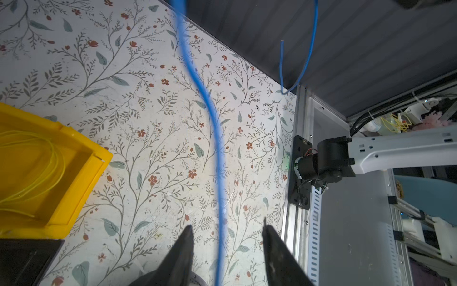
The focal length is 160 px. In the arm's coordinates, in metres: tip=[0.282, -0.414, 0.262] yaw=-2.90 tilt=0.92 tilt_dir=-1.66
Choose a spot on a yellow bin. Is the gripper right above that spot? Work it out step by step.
Yellow bin: at (48, 206)
Spot straight below the gripper: (177, 220)
Offset right in the picture ≈ -0.185 m
Offset up in the picture ≈ 0.022 m
Picture right, in the arm's axes = (cos(yaw), sin(yaw)) = (cos(-2.90), sin(-2.90)) = (-0.971, -0.239)
Picture up, in the arm's axes = (-sin(yaw), cos(yaw)) = (0.239, -0.971)
Move = offset right · picture right + offset up · picture up = -0.185 · (-0.971, -0.239) + 0.022 · (0.239, -0.971) = (0.185, 0.023) m
Goal = tip + move = (0.282, -0.414) + (0.185, 0.023) = (0.467, -0.391) m
Distance to move = √(0.185² + 0.023²) = 0.186 m
Lined up (within 0.02 m)? 0.186 ≥ 0.02, so no
